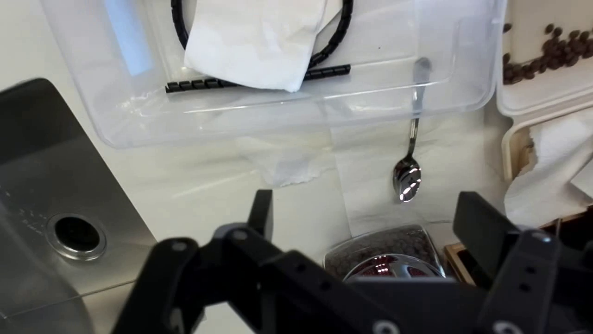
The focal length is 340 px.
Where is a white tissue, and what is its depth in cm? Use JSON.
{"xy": [259, 44], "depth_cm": 34.8}
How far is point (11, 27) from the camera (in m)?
0.35
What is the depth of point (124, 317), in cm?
8.0
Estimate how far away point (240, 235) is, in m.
0.11
